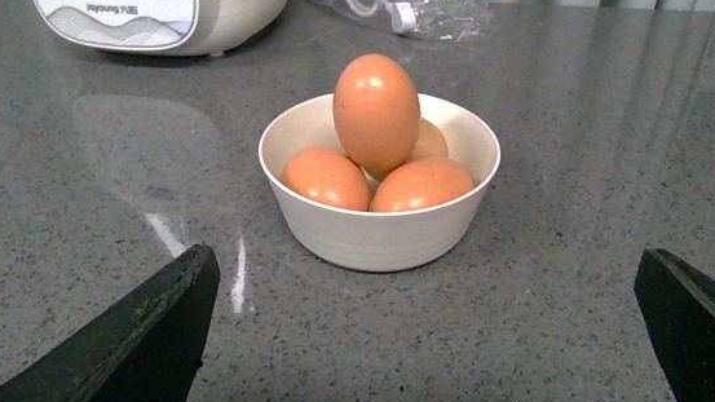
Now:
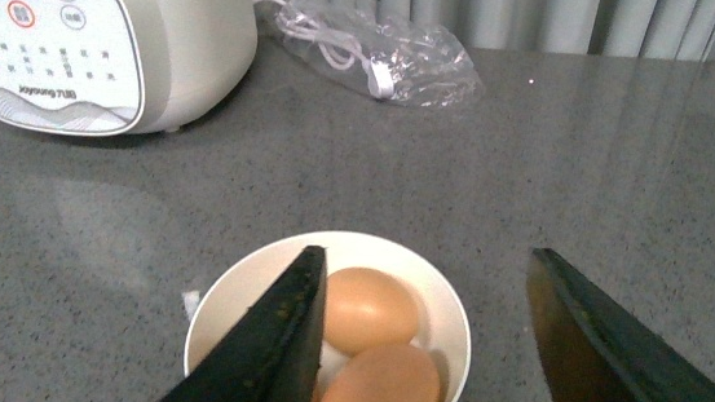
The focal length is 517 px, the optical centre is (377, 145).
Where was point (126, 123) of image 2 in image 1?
[180, 37]
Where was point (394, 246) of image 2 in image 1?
[429, 97]
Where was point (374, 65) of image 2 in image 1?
[397, 4]
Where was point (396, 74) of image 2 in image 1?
[418, 8]
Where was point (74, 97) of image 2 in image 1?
[135, 13]
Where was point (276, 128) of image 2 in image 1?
[310, 54]
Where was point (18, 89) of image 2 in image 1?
[86, 7]
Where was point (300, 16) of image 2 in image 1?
out of view
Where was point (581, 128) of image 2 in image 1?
[589, 55]
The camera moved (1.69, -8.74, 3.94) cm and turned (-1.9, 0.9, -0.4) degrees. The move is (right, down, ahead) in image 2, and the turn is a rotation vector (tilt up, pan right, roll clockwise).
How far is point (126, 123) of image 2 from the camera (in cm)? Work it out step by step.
In image 1: (180, 37)
Lens distortion: small
Without the rotation = (180, 37) rotated by (1.9, -0.9, 0.4) degrees = (170, 17)
Shift in y = 17 - 123 = -106 px
Pixels from centre = 17 - 145 = -128 px
Depth = (focal length * move down - pixels from centre * move ahead) / shift = (517 * (-8.74) - (-128) * 3.94) / (-106) = (-4518.58 - (-504.32)) / (-106) = -4014.26 / (-106) = 37.9 cm
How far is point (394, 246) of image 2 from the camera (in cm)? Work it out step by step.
In image 1: (429, 97)
Lens distortion: small
Without the rotation = (429, 97) rotated by (1.9, -0.9, 0.4) degrees = (421, 80)
Shift in y = 80 - 246 = -166 px
Pixels from centre = 80 - 145 = -65 px
Depth = (focal length * move down - pixels from centre * move ahead) / shift = (517 * (-8.74) - (-65) * 3.94) / (-166) = (-4518.58 - (-256.1)) / (-166) = -4262.48 / (-166) = 25.7 cm
